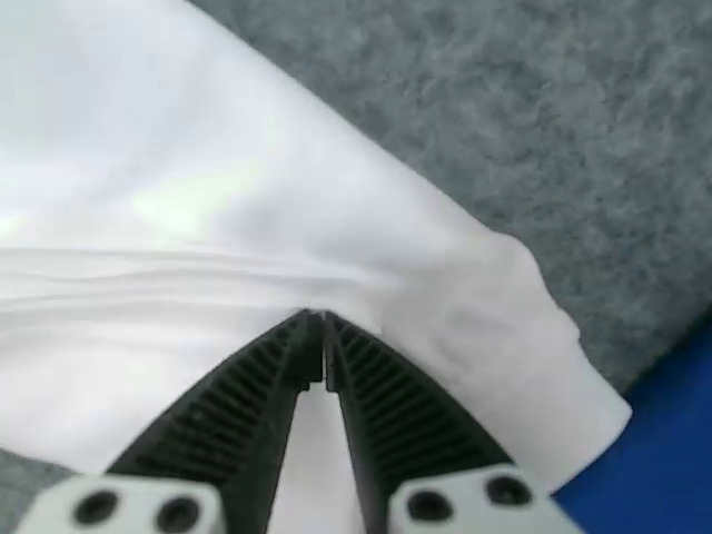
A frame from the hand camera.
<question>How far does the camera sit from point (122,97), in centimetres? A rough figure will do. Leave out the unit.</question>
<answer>10</answer>
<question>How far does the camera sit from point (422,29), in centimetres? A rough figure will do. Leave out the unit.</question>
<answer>9</answer>
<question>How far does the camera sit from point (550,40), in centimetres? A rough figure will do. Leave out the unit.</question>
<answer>9</answer>
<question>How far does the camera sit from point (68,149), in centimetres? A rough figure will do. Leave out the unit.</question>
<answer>11</answer>
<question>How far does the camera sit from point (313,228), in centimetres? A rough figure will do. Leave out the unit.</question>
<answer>11</answer>
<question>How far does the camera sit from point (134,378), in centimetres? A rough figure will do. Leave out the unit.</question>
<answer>13</answer>
